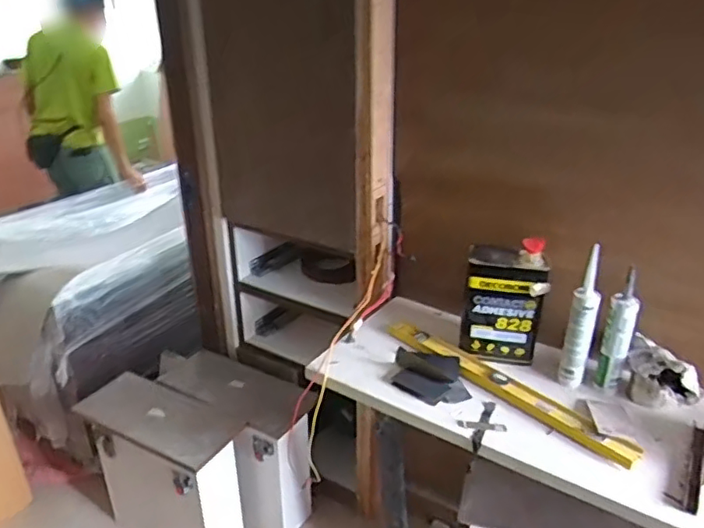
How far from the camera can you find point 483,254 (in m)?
1.368

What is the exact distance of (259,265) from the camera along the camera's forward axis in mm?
1943

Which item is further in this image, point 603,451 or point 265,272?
point 265,272

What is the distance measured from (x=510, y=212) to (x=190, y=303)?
45.97 inches

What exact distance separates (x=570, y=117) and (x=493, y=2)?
28.6 centimetres

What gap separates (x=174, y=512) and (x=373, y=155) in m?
1.151

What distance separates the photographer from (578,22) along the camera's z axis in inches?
42.10

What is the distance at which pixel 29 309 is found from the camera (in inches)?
80.30

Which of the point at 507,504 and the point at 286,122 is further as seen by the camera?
the point at 286,122

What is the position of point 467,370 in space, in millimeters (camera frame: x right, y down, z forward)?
(262, 240, 1348)

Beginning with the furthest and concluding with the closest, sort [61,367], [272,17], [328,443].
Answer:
[328,443], [61,367], [272,17]

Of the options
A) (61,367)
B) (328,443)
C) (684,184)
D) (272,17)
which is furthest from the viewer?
(328,443)

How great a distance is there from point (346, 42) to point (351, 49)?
19 millimetres

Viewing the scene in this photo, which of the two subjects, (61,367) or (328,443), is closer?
(61,367)

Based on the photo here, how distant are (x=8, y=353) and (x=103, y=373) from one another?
0.359m

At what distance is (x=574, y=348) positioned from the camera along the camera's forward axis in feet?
4.356

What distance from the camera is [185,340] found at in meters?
2.146

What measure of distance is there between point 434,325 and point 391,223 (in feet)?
0.955

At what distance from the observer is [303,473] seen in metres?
1.897

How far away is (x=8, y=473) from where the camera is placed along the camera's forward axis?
1.912 meters

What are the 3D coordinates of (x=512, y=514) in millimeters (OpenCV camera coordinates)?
(362, 563, 1339)

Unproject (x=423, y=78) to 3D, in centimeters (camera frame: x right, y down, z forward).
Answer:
(17.9, -46.7, 149.9)

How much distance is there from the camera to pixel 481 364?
1.375 m
